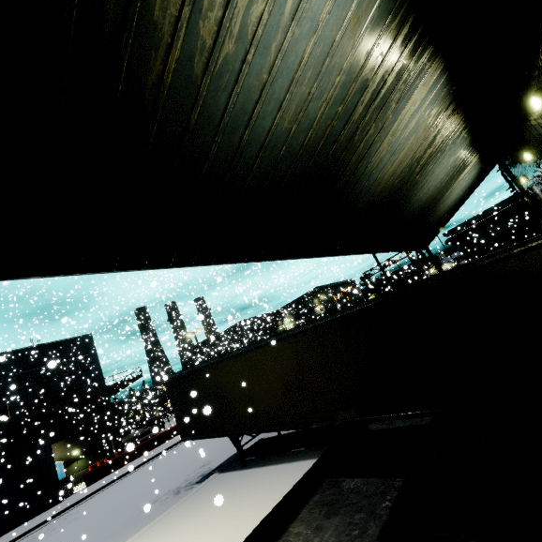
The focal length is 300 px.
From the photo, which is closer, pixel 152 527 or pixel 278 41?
pixel 278 41

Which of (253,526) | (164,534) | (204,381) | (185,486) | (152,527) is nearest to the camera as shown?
(253,526)

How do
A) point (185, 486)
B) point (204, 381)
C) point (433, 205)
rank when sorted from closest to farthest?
point (204, 381) → point (185, 486) → point (433, 205)

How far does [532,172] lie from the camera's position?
12.4 metres

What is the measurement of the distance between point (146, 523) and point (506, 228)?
67357 mm

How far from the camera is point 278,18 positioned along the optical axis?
12.1 ft

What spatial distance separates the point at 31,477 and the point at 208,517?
909 inches

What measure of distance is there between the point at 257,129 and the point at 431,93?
18.1 feet

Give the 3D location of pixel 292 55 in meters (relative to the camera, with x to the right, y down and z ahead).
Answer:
(0.28, -2.97, 4.16)

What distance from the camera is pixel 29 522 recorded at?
19.9 meters

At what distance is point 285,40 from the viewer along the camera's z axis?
156 inches

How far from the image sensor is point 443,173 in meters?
12.3

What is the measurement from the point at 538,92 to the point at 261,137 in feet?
19.4

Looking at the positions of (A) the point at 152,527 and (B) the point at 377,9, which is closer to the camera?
(B) the point at 377,9

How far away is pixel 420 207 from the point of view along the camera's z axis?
13.4m

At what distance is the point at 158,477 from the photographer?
17.0 m

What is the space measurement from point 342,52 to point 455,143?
8.43m

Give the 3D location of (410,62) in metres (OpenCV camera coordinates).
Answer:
(2.76, -4.16, 6.08)

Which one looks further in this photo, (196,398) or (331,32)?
(196,398)

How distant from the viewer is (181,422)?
1297 centimetres

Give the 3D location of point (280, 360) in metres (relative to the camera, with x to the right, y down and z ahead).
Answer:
(0.29, 2.79, 9.34)

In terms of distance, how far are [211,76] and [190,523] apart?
10537 millimetres

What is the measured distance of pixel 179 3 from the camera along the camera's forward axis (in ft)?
9.60
